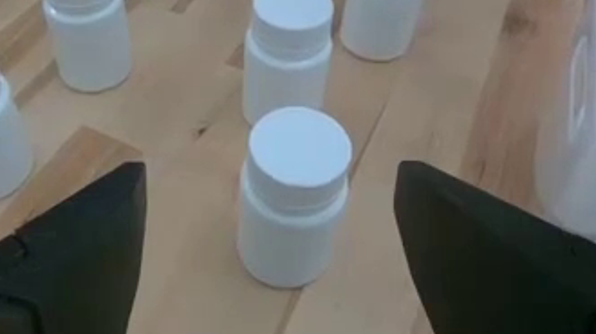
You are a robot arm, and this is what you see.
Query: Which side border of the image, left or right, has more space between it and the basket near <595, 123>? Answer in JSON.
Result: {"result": "left"}
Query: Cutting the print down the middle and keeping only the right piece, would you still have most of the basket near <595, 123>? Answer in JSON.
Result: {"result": "yes"}
